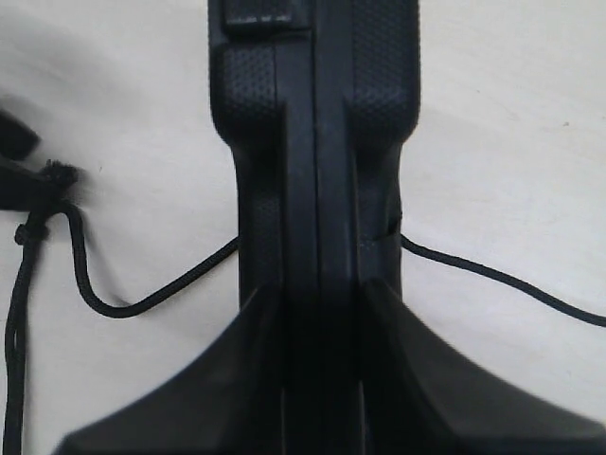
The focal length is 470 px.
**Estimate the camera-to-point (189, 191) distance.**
around 32.8 centimeters

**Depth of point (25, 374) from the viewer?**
around 32.8 centimeters

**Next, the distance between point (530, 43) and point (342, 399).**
around 30.7 centimeters

